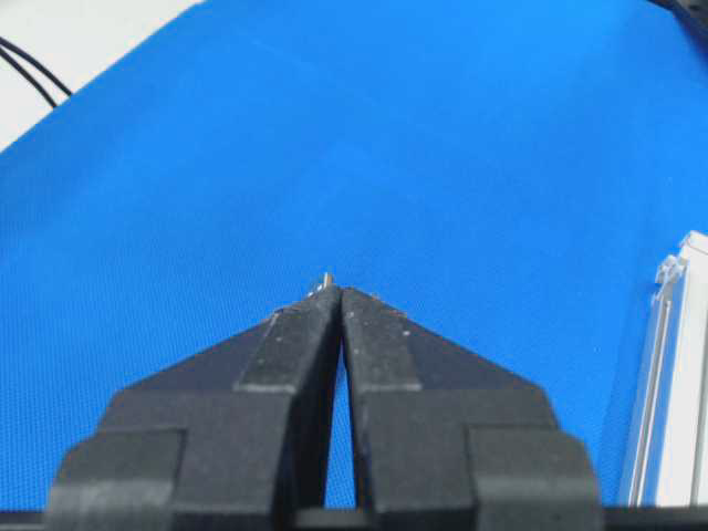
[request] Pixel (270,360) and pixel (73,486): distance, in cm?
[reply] 4 centimetres.
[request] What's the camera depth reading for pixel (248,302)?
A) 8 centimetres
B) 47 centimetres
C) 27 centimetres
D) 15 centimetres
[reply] C)
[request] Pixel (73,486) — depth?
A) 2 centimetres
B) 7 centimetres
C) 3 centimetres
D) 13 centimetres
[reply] B)
